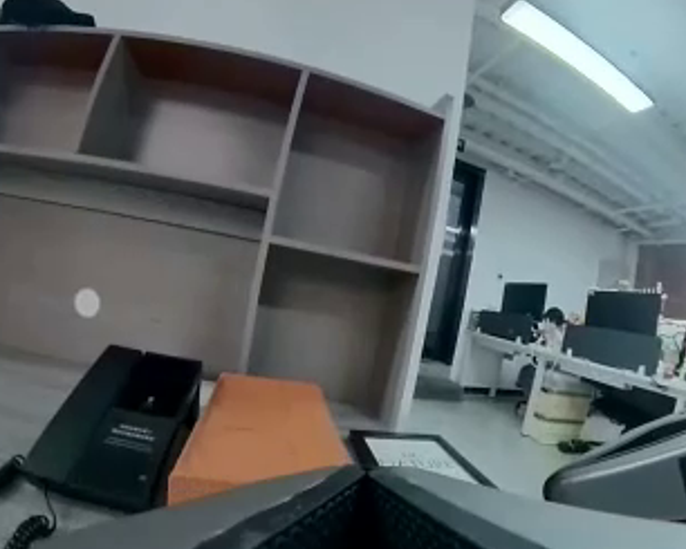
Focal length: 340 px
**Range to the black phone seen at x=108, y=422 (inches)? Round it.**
About 11 in.

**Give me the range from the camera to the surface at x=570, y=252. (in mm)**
About 3954 mm.

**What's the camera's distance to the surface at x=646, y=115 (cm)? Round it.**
About 199 cm.

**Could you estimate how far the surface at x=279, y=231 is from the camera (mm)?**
About 617 mm.

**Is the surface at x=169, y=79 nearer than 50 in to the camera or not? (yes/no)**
Yes.

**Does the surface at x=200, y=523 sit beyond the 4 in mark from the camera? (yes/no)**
No.

